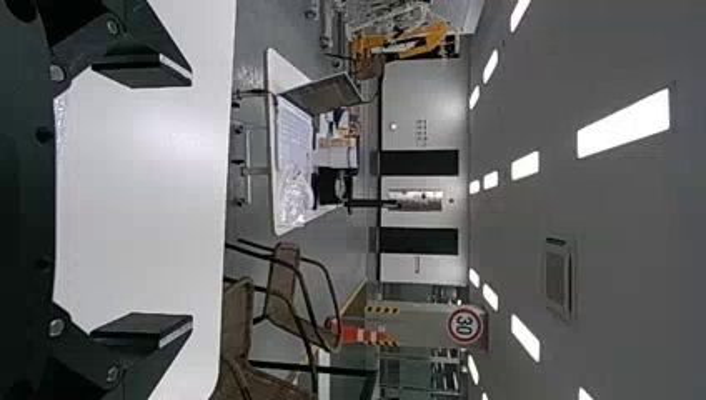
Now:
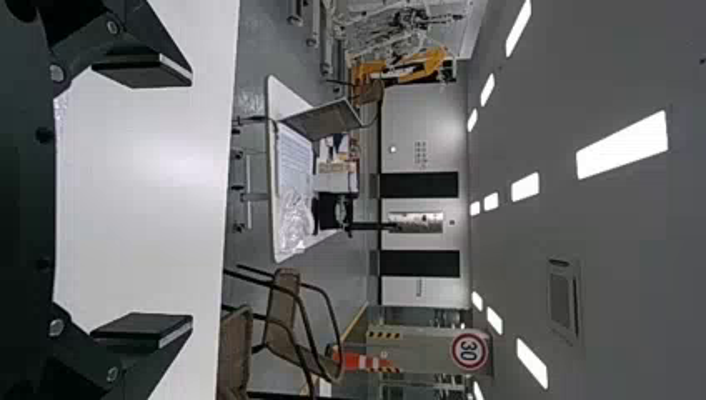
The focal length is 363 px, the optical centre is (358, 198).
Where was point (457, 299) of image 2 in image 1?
[454, 276]
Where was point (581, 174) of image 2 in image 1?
[581, 153]
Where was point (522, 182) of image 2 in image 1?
[521, 161]
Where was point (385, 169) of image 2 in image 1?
[385, 146]
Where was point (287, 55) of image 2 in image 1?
[286, 28]
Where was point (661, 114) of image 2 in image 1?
[664, 92]
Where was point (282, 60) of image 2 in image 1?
[280, 33]
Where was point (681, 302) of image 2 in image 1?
[673, 279]
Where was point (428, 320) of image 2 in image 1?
[426, 296]
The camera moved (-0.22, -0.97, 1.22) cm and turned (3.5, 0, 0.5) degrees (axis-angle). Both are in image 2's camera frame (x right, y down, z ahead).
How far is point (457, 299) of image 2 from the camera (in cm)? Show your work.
Match in image 1: (454, 276)
Lens distortion: small
With the camera's turn undone = (454, 276) rotated by (-3.5, 0, -0.5) degrees = (456, 299)
Shift in x = 456 - 457 = -1 px, too small to triangulate
Depth ≈ 975.1 cm
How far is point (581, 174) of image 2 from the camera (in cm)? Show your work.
Match in image 1: (581, 153)
Lens distortion: small
With the camera's turn undone = (581, 153) rotated by (-3.5, 0, -0.5) degrees = (579, 173)
Shift in x = 579 - 581 = -2 px, too small to triangulate
Depth ≈ 332.6 cm
